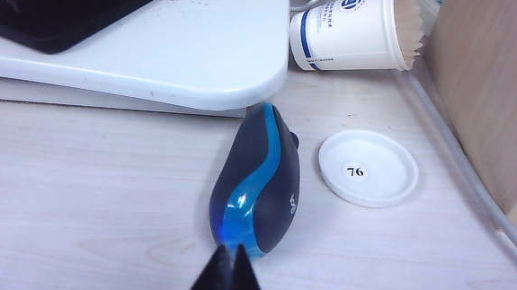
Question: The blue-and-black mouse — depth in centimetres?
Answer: 20.8 centimetres

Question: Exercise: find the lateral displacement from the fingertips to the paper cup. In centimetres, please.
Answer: right by 6.4 centimetres

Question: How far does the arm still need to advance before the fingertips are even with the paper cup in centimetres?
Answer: 23.9 centimetres

